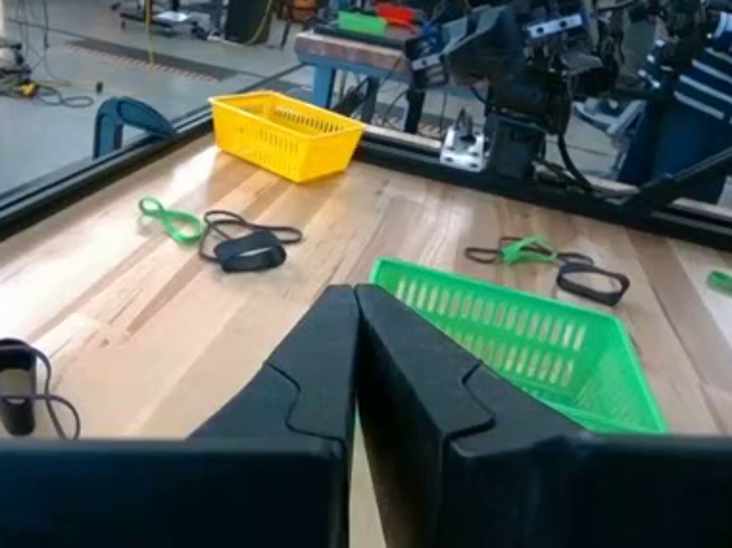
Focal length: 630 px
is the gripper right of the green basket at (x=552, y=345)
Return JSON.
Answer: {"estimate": false}
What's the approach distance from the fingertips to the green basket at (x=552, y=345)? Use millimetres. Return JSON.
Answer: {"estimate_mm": 236}
